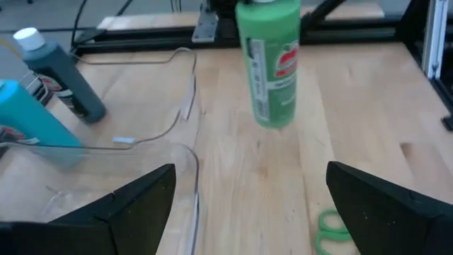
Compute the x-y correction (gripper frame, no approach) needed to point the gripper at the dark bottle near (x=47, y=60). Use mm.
258 mm to the left and 39 mm up
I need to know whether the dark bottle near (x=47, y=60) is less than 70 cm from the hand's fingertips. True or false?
true
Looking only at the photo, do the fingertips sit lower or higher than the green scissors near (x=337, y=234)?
higher
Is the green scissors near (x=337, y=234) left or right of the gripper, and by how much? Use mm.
114 mm to the right
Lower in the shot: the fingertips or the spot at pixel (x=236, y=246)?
the spot at pixel (x=236, y=246)
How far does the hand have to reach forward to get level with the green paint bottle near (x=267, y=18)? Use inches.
3.4 in
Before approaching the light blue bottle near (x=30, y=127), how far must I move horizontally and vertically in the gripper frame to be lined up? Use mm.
261 mm to the left and 39 mm down
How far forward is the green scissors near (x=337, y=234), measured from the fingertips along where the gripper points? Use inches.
4.2 in
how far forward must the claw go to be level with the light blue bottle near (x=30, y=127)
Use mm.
173 mm
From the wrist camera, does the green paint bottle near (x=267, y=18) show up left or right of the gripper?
right
